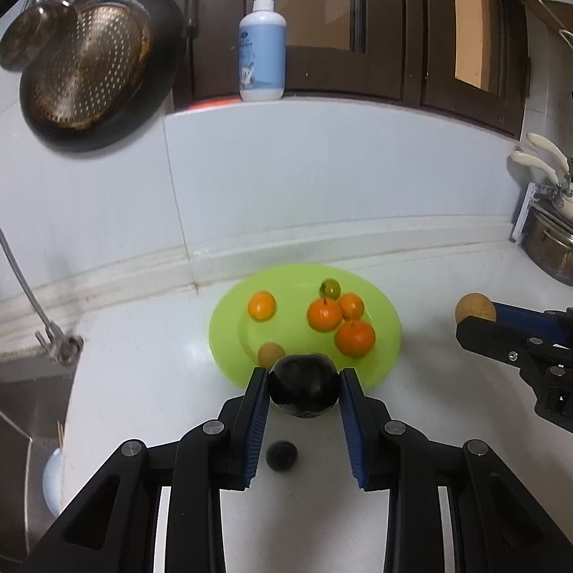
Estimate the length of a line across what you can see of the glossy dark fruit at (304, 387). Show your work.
Physical span ≈ 2.6 cm
Edge pixels: (303, 354), (305, 417)
Span in pixels = √((305 - 303)² + (417 - 354)²) = 63 px
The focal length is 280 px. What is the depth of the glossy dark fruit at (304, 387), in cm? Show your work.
Depth = focal length · physical span / span in pixels = 280 · 2.6 / 63 = 11.6 cm
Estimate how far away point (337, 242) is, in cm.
41.9
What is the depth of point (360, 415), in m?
0.085
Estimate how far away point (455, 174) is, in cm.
40.7
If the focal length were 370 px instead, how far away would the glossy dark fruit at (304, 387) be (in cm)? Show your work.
Depth = focal length · physical span / span in pixels = 370 · 2.6 / 63 = 15.3 cm
